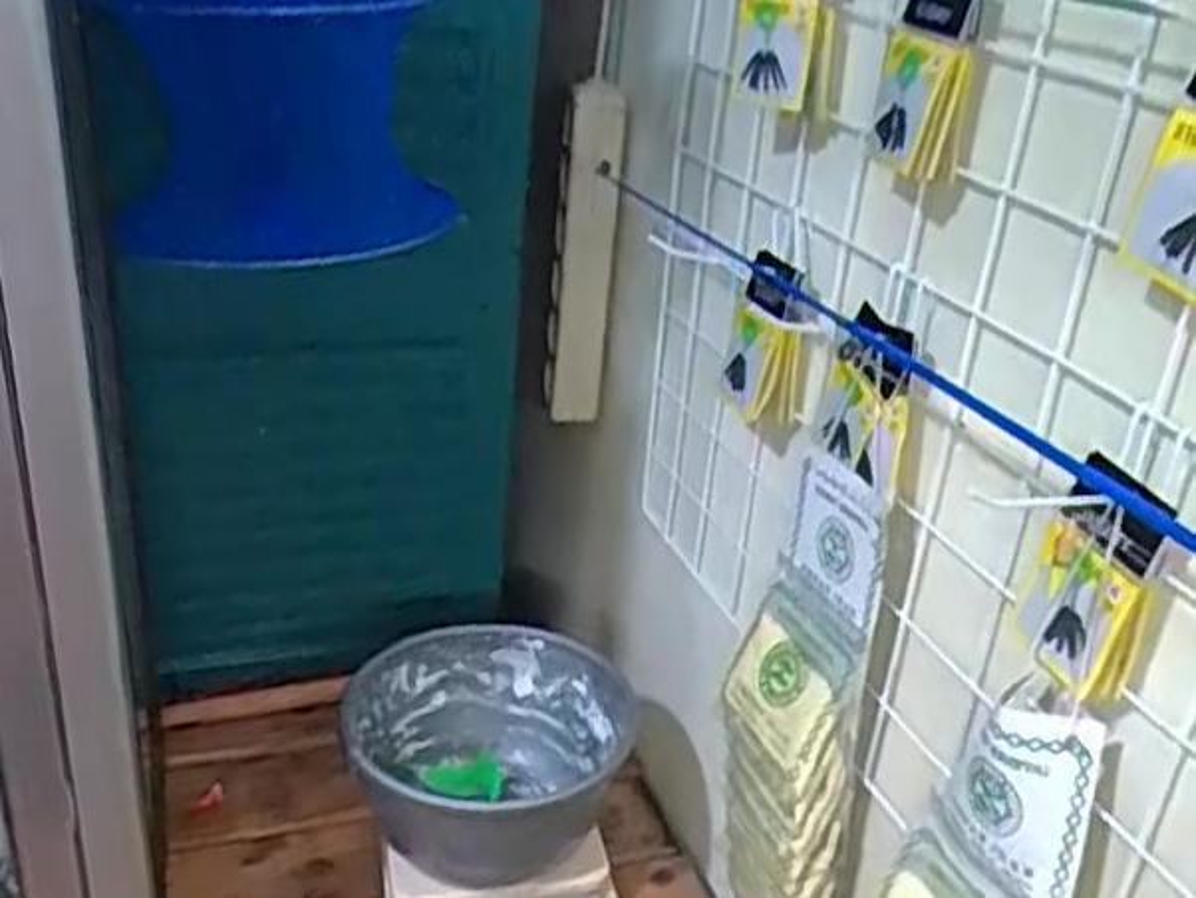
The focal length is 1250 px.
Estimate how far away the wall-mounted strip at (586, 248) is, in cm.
93.2
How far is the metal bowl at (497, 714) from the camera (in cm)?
86.6
